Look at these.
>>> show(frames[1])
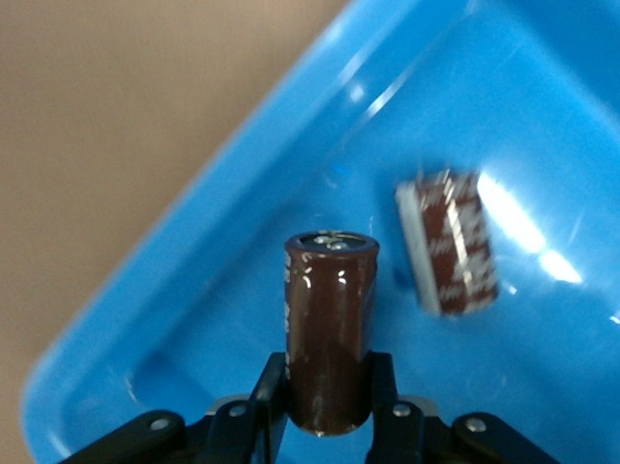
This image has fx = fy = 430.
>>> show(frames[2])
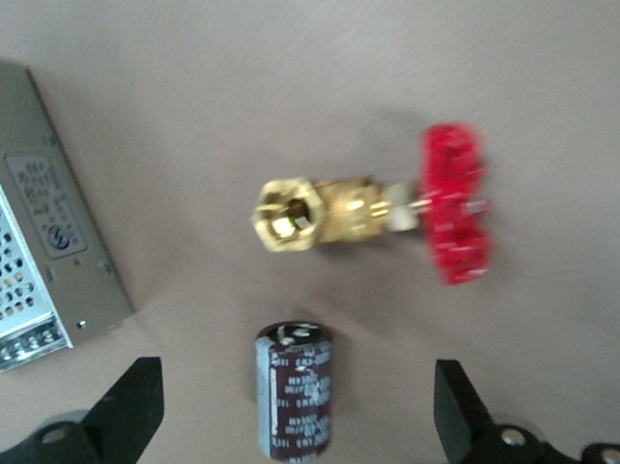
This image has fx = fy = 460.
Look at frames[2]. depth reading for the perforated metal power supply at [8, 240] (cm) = 18
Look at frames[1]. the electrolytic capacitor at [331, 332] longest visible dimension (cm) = 6
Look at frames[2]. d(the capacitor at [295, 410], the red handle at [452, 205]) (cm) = 10
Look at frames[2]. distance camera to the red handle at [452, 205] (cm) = 13
